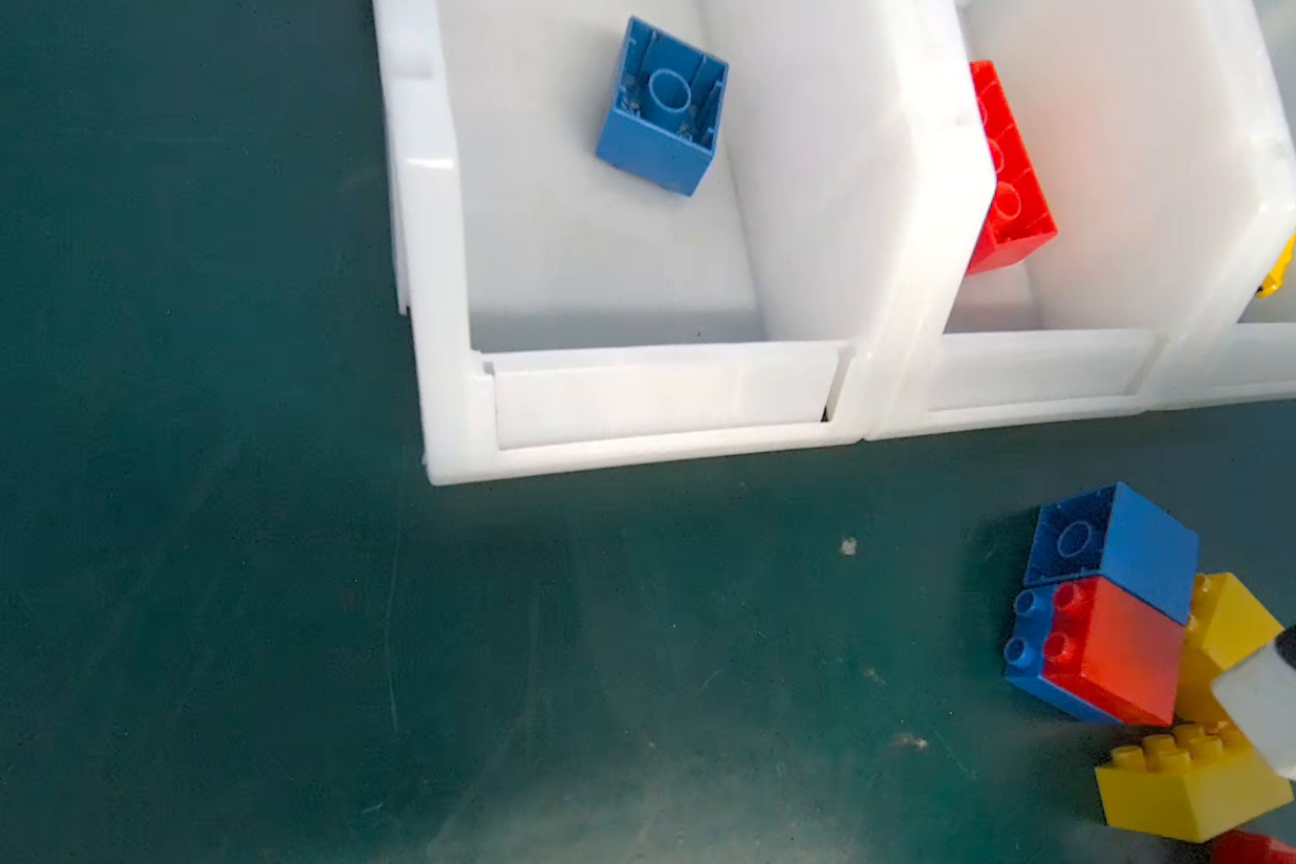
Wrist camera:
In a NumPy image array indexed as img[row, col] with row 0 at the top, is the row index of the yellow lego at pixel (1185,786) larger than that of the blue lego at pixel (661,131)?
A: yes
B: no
A
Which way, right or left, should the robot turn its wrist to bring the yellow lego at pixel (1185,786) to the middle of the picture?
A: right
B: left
A
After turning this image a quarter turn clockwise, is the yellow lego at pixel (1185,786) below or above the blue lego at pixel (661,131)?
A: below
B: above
A
